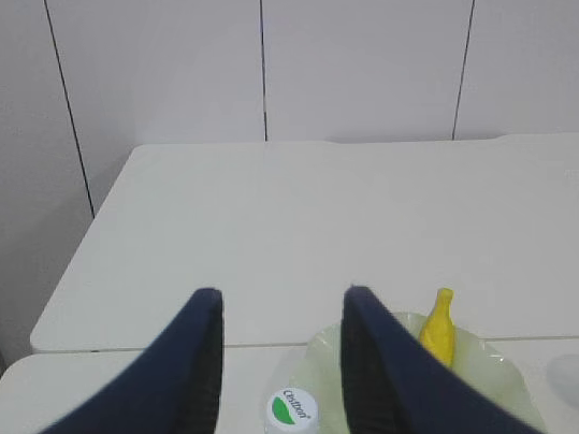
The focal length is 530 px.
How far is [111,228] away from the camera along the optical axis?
0.84 metres

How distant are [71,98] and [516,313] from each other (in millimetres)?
890

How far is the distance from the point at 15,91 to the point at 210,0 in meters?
0.43

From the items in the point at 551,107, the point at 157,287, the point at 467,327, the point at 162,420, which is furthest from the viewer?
the point at 551,107

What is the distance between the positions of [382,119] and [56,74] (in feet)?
2.21

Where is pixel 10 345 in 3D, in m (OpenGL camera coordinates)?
(-0.729, -0.334, -1.391)

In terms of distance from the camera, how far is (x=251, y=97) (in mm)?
1075

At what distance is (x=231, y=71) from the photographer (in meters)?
1.04

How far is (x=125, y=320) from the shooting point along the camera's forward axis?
65.7 centimetres

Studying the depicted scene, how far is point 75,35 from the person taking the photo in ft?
3.25

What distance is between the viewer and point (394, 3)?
3.269 ft

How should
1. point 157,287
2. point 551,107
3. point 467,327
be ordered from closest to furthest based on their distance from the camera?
point 467,327
point 157,287
point 551,107

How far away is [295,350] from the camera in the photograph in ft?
2.02

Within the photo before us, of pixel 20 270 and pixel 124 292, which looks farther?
pixel 20 270

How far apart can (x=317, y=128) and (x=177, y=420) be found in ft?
3.53

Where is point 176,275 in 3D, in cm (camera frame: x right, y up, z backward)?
(-15.7, -8.1, -73.5)

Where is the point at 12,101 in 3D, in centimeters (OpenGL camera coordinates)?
(-56.1, 23.4, -104.9)

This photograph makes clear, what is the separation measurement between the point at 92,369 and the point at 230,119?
638mm

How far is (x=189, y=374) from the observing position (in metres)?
0.08

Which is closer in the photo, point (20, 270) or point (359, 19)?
point (359, 19)

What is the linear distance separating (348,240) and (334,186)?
0.565ft

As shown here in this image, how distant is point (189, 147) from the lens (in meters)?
1.11

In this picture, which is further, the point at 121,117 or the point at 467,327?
the point at 121,117
